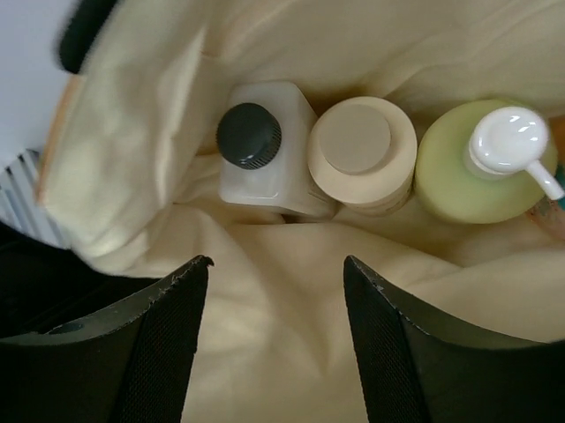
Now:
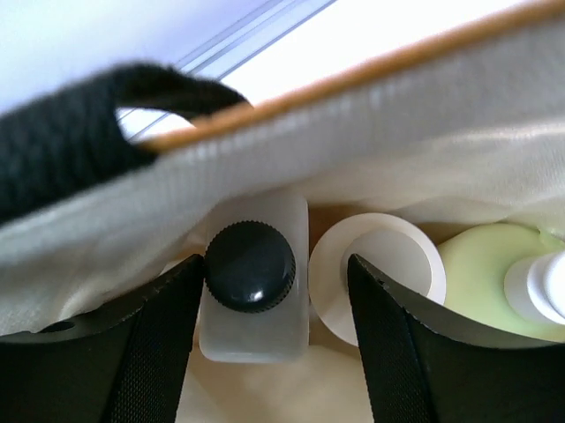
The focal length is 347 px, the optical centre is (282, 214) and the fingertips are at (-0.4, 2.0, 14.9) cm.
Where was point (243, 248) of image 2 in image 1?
[243, 124]
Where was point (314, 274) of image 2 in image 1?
[310, 146]
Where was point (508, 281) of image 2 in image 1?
[465, 147]
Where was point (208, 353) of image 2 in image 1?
[225, 197]
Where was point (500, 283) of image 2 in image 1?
[460, 150]
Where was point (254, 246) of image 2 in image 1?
[250, 122]
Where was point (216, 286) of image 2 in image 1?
[225, 149]
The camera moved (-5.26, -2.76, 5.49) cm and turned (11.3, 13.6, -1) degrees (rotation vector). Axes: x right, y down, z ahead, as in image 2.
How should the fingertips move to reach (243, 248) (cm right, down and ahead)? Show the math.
In image 1: (243, 124)
Lens distortion: small
With the camera's turn undone = (243, 124) rotated by (-11.3, -13.6, 1) degrees = (159, 190)
Parallax in x = 159 - 243 = -84 px
Pixels from centre = 159 - 282 = -123 px
Depth = (focal length * move right - pixels from centre * move ahead) / parallax = (347 * (-5.26) - (-123) * 5.49) / (-84) = (-1825.22 - (-675.27)) / (-84) = -1149.95 / (-84) = 13.7 cm
Right of the camera = (x - centre x) * depth / focal length = (243 - 282) * 13.7 / 347 = -1.5 cm
Down from the camera = (y - centre y) * depth / focal length = (248 - 214) * 13.7 / 347 = 1.3 cm
Offset = (right, down, depth) - fingertips = (-1.5, 1.3, 13.7) - (-0.4, 2.0, 14.9) = (-1.1, -0.7, -1.2) cm
Would closing now pinch that exact spot? maybe
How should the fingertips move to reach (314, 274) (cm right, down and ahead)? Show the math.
In image 1: (310, 146)
Lens distortion: small
With the camera's turn undone = (310, 146) rotated by (-11.3, -13.6, 1) degrees = (228, 215)
Parallax in x = 228 - 314 = -86 px
Pixels from centre = 228 - 282 = -54 px
Depth = (focal length * move right - pixels from centre * move ahead) / parallax = (347 * (-5.26) - (-54) * 5.49) / (-86) = (-1825.22 - (-296.46)) / (-86) = -1528.76 / (-86) = 17.8 cm
Right of the camera = (x - centre x) * depth / focal length = (314 - 282) * 17.8 / 347 = 1.6 cm
Down from the camera = (y - centre y) * depth / focal length = (274 - 214) * 17.8 / 347 = 3.1 cm
Offset = (right, down, depth) - fingertips = (1.6, 3.1, 17.8) - (-0.4, 2.0, 14.9) = (2.0, 1.1, 2.9) cm
Would closing now pinch that exact spot? no
